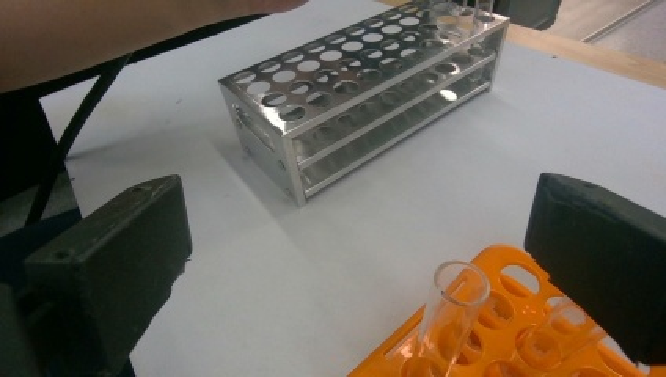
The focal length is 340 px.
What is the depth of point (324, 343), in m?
0.197
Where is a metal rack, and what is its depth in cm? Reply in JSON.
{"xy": [336, 98], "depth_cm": 24.1}
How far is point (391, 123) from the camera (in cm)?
29.6
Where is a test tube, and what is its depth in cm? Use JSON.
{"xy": [461, 286], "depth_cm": 10.3}
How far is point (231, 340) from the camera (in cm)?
20.3
